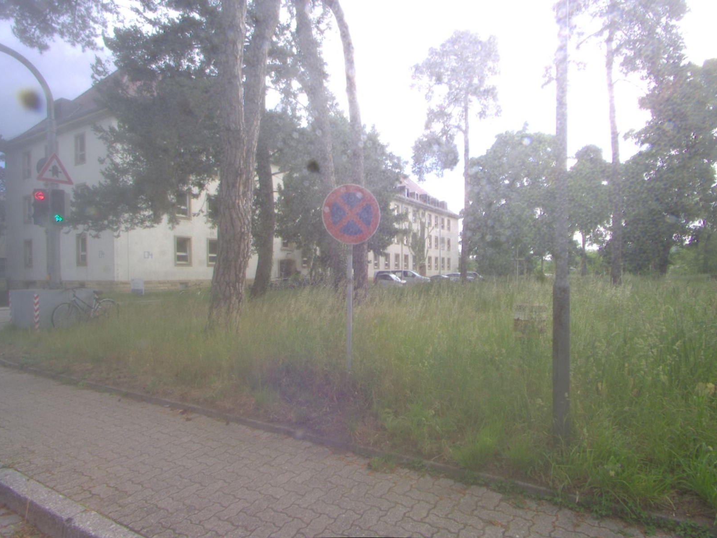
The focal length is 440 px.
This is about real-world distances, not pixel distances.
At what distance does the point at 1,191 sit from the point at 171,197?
140 ft

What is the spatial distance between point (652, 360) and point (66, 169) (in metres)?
12.9

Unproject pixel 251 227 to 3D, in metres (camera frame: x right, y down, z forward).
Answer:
(-1.76, -0.65, 7.28)

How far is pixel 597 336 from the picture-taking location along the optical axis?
13.8 ft

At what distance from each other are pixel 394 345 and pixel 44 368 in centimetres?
517

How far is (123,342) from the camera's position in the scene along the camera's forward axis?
644 cm

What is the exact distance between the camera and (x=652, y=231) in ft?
135

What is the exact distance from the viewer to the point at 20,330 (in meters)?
9.63

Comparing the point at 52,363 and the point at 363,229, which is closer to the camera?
the point at 363,229

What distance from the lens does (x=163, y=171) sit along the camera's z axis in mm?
9460

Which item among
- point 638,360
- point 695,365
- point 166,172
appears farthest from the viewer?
point 166,172

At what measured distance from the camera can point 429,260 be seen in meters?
74.5

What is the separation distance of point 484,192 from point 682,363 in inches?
1809

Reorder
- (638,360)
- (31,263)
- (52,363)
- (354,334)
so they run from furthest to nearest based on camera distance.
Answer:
(31,263), (52,363), (354,334), (638,360)

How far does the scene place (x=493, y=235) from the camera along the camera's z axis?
4545 cm

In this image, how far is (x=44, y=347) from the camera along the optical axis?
776 cm

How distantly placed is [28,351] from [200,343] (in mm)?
3838

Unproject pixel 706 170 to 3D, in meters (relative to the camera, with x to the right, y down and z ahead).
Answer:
(32.13, -8.77, 40.38)

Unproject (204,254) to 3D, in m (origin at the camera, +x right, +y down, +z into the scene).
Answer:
(-12.42, -1.08, 35.56)

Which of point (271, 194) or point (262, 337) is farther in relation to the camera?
point (271, 194)

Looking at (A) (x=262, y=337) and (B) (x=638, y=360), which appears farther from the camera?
(A) (x=262, y=337)

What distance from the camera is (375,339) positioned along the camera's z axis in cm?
503

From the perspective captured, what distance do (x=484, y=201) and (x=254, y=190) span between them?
1738 inches
